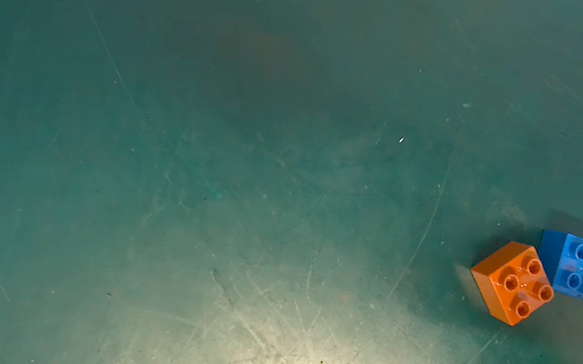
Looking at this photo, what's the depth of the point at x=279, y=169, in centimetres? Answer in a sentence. Its depth is about 21.6 cm.
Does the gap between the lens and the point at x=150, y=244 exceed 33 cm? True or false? false
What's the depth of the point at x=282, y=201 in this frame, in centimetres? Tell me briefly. Close to 21.7 cm.
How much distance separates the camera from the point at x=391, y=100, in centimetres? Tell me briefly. Close to 22.0 cm.
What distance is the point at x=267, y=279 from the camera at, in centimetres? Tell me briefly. 21.8 cm from the camera.
